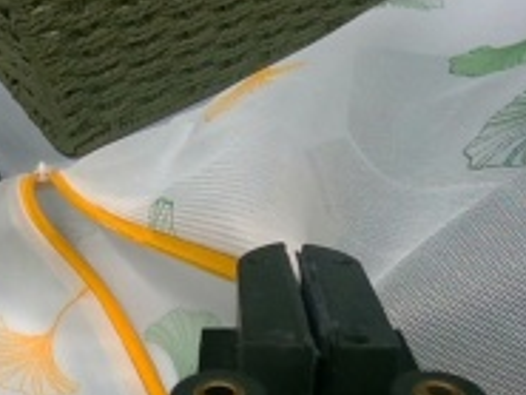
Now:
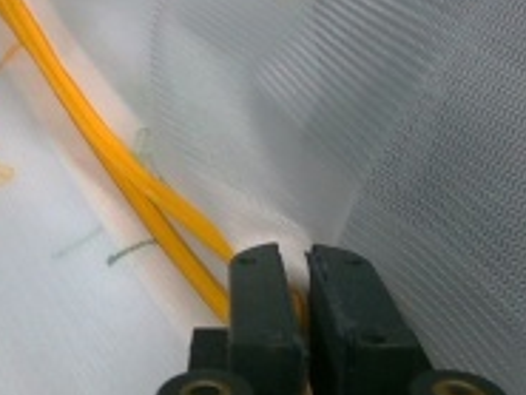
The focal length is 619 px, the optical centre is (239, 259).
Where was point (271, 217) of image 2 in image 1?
out of view
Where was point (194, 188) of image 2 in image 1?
out of view
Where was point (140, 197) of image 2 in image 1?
out of view
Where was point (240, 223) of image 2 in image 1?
out of view
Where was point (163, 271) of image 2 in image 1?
out of view
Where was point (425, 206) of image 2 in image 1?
out of view
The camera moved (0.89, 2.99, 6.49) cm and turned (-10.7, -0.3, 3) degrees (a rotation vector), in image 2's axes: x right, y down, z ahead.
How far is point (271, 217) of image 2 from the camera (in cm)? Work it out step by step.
Same point in image 1: out of view, so can't triangulate
Depth ~ 13.2 cm
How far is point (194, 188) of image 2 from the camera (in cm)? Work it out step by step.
Same point in image 1: out of view, so can't triangulate
Depth ~ 15.0 cm
